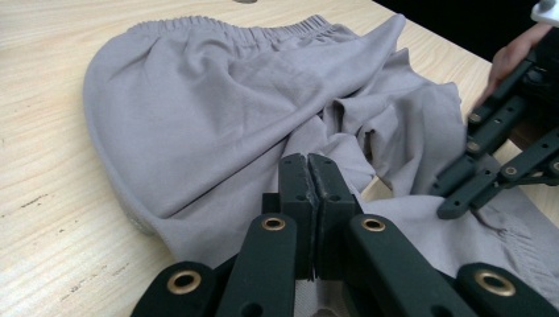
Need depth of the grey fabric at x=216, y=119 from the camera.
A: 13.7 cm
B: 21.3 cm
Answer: B
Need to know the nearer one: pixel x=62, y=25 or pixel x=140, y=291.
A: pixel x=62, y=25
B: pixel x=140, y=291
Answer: B
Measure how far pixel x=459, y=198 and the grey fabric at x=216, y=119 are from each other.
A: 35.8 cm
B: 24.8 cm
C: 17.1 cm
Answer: C
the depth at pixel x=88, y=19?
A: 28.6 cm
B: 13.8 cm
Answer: A
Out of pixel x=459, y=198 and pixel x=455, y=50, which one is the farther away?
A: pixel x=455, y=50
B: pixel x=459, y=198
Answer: A
